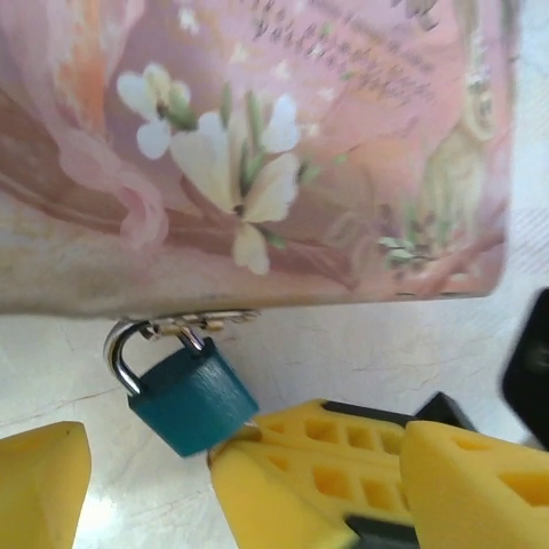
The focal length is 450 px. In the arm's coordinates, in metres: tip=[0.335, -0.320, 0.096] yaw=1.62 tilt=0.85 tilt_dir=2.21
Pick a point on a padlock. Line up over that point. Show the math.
Padlock: at (193, 400)
Spot straight below the gripper: (184, 420)
Gap right in the image ≈ 0.001 m
Gap up in the image ≈ 0.005 m
Image right, in the arm's axes = (cos(yaw), sin(yaw)) = (cos(1.62), sin(1.62)) = (-0.049, 0.999)
Image up, in the arm's axes = (-sin(yaw), cos(yaw)) = (-0.999, -0.049)
Move = gap right × image right + gap up × image up = 0.001 × (-0.049, 0.999) + 0.005 × (-0.999, -0.049) = (-0.005, 0.001) m
Goal = tip + move = (0.335, -0.320) + (-0.005, 0.001) = (0.330, -0.319) m
Distance to move = √((-0.005)² + 0.001²) = 0.005 m
Lined up already (within 0.02 m)? 0.005 < 0.02, so yes
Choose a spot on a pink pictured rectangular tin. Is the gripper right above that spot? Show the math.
Pink pictured rectangular tin: at (94, 157)
Spot straight below the gripper: (184, 420)
Gap right in the image ≈ -0.038 m
Gap up in the image ≈ 0.051 m
Image right, in the arm's axes = (cos(yaw), sin(yaw)) = (cos(1.62), sin(1.62)) = (-0.049, 0.999)
Image up, in the arm's axes = (-sin(yaw), cos(yaw)) = (-0.999, -0.049)
Move = gap right × image right + gap up × image up = -0.038 × (-0.049, 0.999) + 0.051 × (-0.999, -0.049) = (-0.049, -0.040) m
Goal = tip + move = (0.335, -0.320) + (-0.049, -0.040) = (0.286, -0.360) m
Distance to move = √((-0.049)² + (-0.040)²) = 0.063 m
Lined up (within 0.02 m)? 0.063 ≥ 0.02, so no
